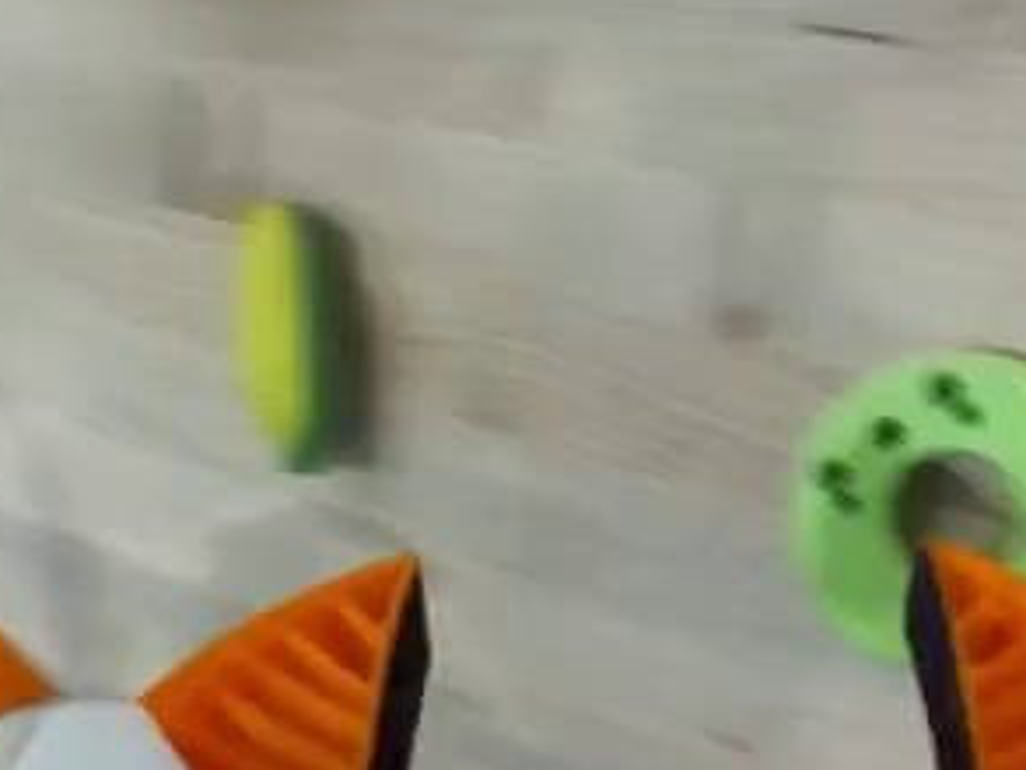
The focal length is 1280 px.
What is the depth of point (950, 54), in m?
0.347
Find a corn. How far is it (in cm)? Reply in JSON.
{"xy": [288, 327], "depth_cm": 42.2}
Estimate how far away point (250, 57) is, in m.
0.454
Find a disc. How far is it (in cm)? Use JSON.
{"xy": [964, 488], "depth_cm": 35.5}
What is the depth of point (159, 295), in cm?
48.3
